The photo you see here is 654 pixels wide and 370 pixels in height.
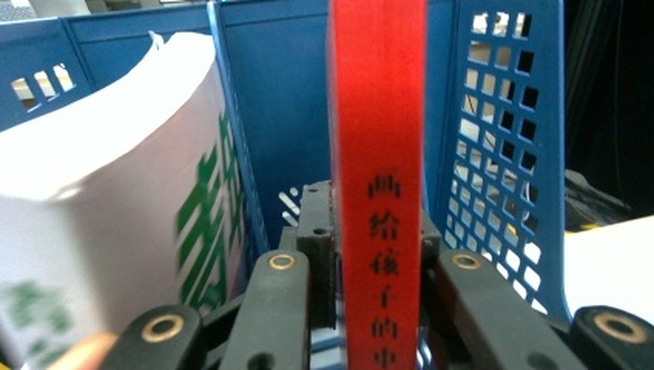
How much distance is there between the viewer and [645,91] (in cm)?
100.8

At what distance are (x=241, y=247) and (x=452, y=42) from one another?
210mm

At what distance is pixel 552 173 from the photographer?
0.18m

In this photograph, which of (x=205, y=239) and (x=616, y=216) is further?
(x=616, y=216)

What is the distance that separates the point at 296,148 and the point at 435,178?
0.13 metres

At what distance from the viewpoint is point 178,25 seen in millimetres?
195

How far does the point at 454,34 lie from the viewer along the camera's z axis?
0.783 ft

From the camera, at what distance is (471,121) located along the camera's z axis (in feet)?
0.80

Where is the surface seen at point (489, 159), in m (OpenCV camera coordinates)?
(0.115, -0.018, 0.235)

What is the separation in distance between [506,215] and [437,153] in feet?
0.26

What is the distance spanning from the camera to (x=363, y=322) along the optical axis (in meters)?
0.06

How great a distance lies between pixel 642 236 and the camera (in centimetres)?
38.7

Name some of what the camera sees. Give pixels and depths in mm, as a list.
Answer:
- white book [116,191]: 50 mm

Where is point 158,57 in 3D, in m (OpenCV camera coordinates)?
(-0.055, -0.041, 0.108)

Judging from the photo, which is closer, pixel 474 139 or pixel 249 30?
pixel 249 30

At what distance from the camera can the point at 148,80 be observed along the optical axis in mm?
83

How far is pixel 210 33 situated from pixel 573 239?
1.433ft
